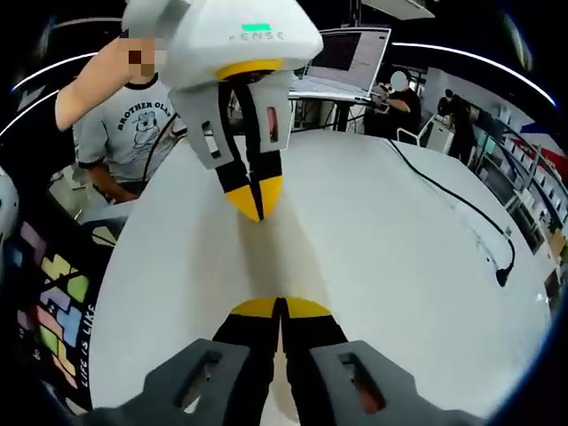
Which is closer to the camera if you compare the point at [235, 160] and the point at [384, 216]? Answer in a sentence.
The point at [235, 160] is nearer the lens.
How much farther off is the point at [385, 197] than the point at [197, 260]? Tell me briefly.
4.0 in farther.
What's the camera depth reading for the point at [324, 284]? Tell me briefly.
6.3 in, roughly.
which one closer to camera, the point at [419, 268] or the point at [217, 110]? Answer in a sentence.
The nearer one is the point at [217, 110].
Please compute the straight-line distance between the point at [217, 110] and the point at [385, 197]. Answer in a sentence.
My estimate is 10.6 in.
